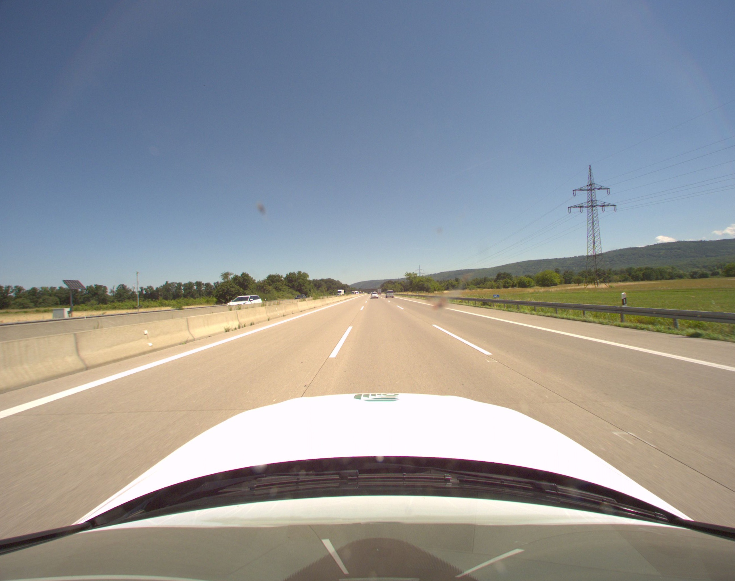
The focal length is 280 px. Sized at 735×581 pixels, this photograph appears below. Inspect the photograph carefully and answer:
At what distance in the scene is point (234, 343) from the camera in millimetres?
8842

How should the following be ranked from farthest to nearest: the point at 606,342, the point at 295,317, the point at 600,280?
1. the point at 600,280
2. the point at 295,317
3. the point at 606,342

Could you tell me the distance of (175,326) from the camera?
29.1 feet

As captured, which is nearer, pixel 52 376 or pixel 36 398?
pixel 36 398

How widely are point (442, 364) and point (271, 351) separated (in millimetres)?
4448

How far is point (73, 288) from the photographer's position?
80.5ft

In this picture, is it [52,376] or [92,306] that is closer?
[52,376]

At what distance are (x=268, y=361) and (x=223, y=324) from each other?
6.59 metres

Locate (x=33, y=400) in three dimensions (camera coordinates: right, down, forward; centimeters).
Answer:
(-515, 167, 417)

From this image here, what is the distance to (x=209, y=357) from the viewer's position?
22.0 ft

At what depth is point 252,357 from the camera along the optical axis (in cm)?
663

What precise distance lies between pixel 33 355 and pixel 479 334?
10794 millimetres

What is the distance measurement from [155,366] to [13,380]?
1.93 m

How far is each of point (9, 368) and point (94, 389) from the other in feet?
5.53

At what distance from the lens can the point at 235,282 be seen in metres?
71.2

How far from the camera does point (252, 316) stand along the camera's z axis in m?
14.5

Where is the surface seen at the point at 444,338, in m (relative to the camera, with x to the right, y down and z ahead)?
(2.31, 1.57, 8.83)

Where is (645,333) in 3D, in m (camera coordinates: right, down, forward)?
(8.86, 1.43, 8.93)

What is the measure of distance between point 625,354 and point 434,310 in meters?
14.8

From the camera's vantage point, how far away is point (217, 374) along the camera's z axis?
535cm

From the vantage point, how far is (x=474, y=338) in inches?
344

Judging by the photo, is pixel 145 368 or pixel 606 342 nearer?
pixel 145 368

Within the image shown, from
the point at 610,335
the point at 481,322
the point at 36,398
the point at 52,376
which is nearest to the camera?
the point at 36,398
